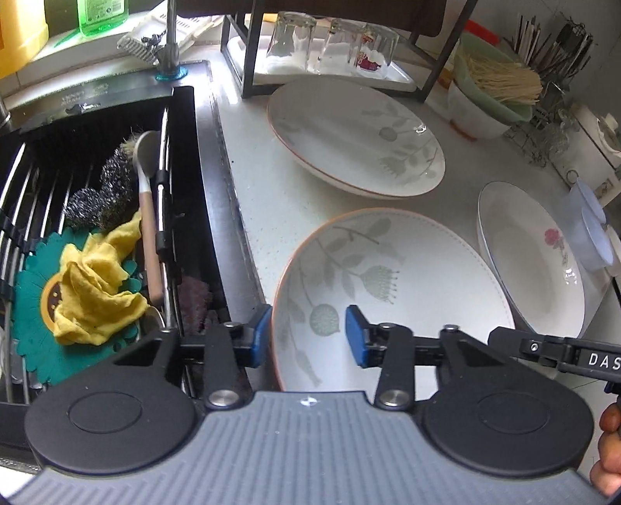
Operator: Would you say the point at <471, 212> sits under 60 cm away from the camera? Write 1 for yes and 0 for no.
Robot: 1
